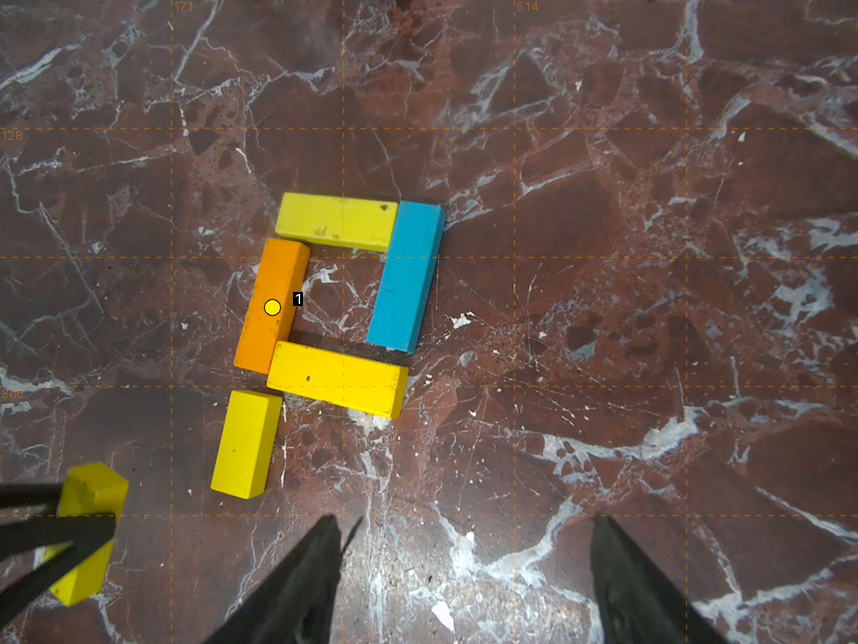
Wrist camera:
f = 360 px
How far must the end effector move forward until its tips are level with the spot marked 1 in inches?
6.5 in
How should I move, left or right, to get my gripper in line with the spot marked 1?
left
